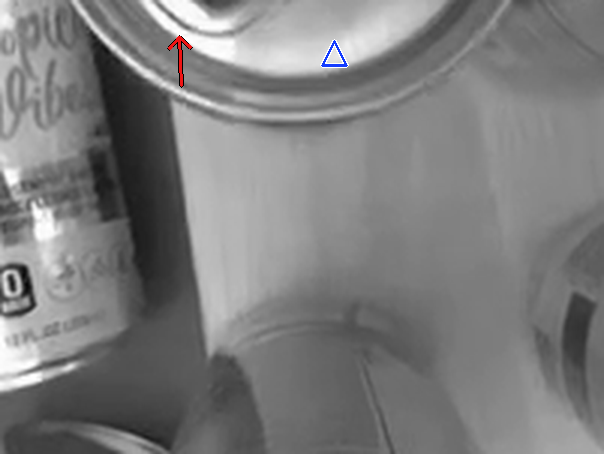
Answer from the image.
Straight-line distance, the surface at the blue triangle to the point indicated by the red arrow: 0.6 inches.
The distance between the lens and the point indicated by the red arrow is 4.0 inches.
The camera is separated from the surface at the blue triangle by 4.0 inches.
